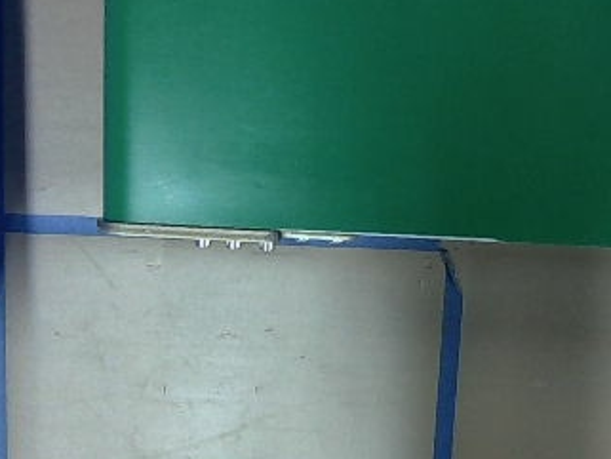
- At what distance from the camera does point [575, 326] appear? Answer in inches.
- about 17.8 inches
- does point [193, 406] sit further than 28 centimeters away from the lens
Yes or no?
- yes
